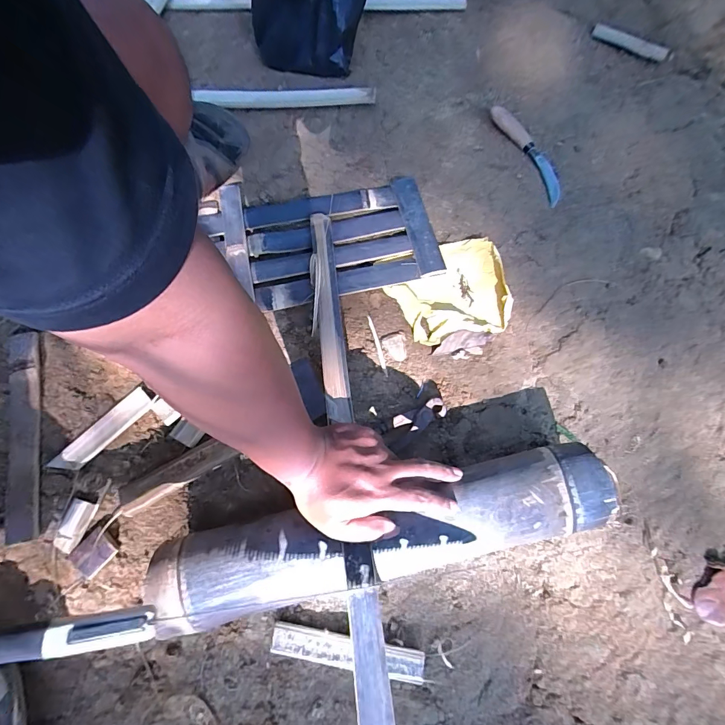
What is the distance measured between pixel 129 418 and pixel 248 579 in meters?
0.27

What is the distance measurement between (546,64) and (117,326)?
2.827 ft

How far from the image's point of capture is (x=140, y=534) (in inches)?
18.41

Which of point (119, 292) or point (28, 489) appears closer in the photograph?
point (119, 292)

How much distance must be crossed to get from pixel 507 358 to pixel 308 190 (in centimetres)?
40.2

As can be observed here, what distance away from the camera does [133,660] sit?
1.398ft

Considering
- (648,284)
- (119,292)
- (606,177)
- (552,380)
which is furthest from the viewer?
(606,177)

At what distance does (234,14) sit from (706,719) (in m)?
1.25

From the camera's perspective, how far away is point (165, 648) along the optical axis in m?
0.43

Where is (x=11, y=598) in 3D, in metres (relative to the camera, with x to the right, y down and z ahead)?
(-0.402, 0.270, 0.443)

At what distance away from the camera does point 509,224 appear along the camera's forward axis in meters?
0.59

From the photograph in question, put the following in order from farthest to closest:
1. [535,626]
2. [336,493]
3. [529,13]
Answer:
1. [529,13]
2. [535,626]
3. [336,493]

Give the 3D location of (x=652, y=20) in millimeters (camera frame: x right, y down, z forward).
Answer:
(560, -659, 746)

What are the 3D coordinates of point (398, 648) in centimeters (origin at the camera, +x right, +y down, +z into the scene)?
(3.9, 30.7, 41.6)

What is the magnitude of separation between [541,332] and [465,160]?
31.6cm

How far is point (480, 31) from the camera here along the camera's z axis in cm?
73.4

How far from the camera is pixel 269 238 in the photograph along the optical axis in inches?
22.98

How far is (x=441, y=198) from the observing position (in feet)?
2.03

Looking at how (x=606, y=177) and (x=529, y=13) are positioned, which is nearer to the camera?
(x=606, y=177)

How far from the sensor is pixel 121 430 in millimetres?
498

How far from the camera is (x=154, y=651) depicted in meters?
0.43

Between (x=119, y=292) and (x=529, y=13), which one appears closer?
(x=119, y=292)

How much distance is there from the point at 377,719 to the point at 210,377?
11.75 inches
